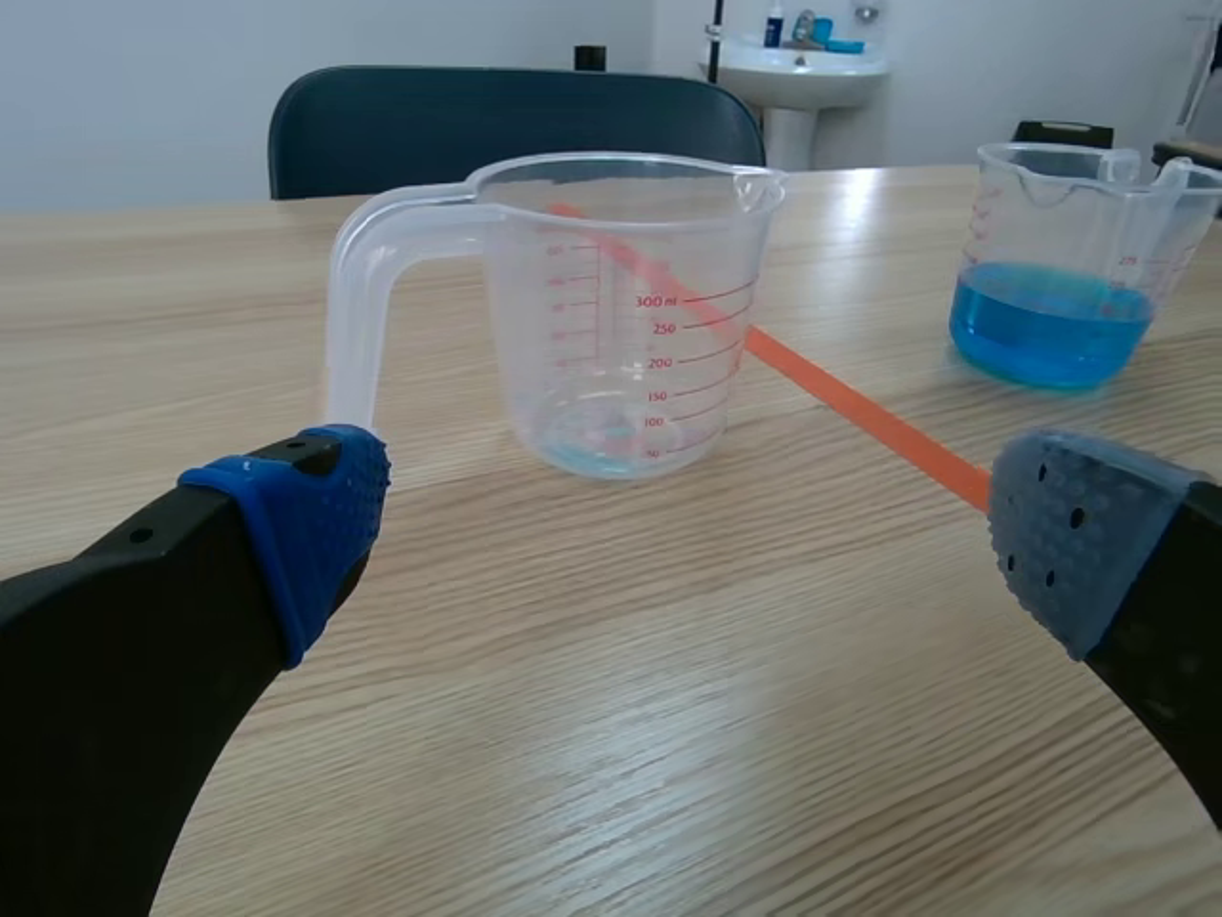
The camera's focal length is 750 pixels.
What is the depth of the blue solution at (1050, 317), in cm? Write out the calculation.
Actual size ≈ 5.0 cm
Endpoints: (1037, 385), (1060, 269)
Apparent size = √((1060 - 1037)² + (385 - 269)²) = 118 px
Depth = focal length × actual size / apparent size = 750 × 5.0 / 118 = 31.8 cm
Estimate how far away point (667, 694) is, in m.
0.17
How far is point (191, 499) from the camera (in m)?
0.08
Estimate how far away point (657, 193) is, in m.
0.25
